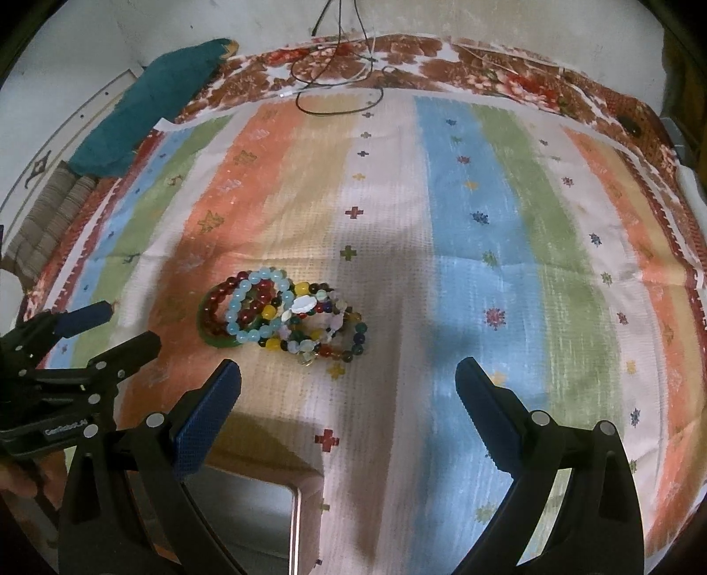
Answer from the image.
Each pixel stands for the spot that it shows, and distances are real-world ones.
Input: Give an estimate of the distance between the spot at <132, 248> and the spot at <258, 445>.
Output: Around 344 millimeters.
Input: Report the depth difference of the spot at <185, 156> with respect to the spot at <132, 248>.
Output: Estimated 101 millimeters.
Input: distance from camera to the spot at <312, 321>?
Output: It's 239 millimeters away.
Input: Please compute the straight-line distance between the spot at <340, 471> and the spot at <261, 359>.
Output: Just about 116 millimeters.
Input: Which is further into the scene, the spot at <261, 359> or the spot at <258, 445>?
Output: The spot at <261, 359>, by depth.
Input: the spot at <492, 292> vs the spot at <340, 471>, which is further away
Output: Looks like the spot at <492, 292>.
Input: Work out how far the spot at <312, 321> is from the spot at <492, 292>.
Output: It's about 167 millimeters.
